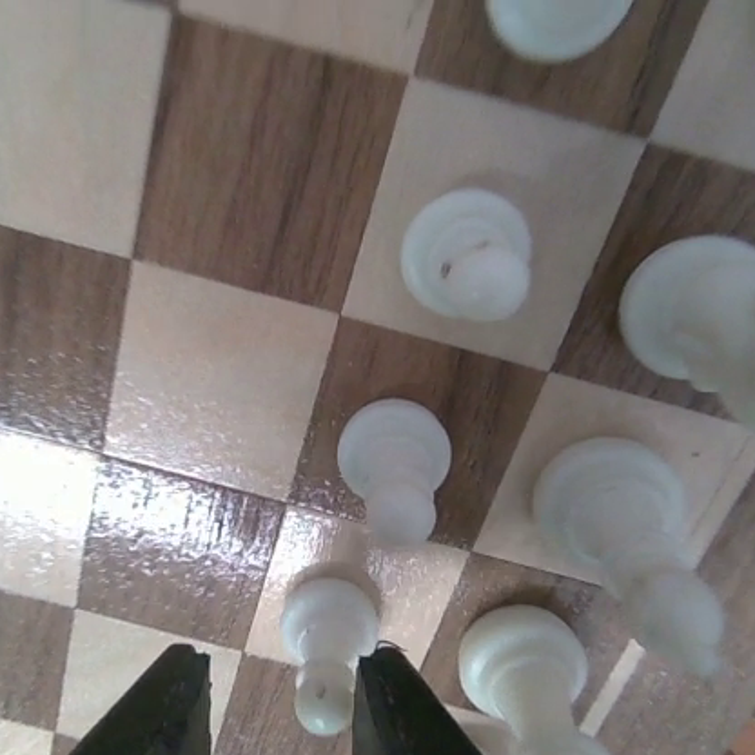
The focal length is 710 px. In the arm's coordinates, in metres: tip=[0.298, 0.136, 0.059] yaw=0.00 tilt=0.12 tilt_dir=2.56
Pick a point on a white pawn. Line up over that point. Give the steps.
White pawn: at (329, 621)
Going straight down, the gripper lands at: (300, 603)
Offset right in the picture ≈ 0.004 m
Offset up in the picture ≈ -0.003 m
Picture right, in the arm's axes = (cos(yaw), sin(yaw)) = (cos(0.00), sin(0.00)) = (1.000, 0.000)
Picture up, in the arm's axes = (-sin(yaw), cos(yaw)) = (0.000, 1.000)
Move = offset right · picture right + offset up · picture up = 0.004 · (1.000, 0.000) + (-0.003) · (0.000, 1.000) = (0.004, -0.003) m
Target = tip + move = (0.298, 0.136) + (0.004, -0.003) = (0.302, 0.133) m
Length of the move = √(0.004² + (-0.003)²) = 0.005 m
Lined up to begin with (within 0.02 m)? 0.005 < 0.02, so yes
